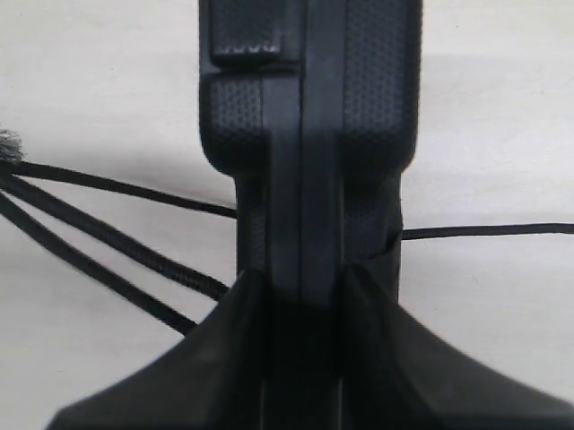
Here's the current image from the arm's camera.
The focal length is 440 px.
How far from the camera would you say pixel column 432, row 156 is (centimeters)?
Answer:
30.8 centimeters from the camera.
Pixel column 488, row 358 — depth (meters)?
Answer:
I'd estimate 0.307 meters.
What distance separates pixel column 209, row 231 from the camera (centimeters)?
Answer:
33.0 centimeters, roughly.
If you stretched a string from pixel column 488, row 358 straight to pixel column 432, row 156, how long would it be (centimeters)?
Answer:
Roughly 14.5 centimeters.
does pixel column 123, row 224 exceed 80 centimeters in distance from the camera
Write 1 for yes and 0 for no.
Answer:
0
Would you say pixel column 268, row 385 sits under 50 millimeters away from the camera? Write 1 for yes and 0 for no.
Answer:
0
